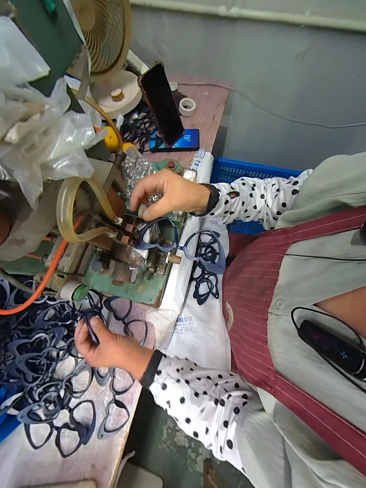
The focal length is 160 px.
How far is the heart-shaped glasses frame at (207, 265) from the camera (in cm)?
25.9
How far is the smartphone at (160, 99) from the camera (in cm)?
44.7
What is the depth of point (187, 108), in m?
0.531
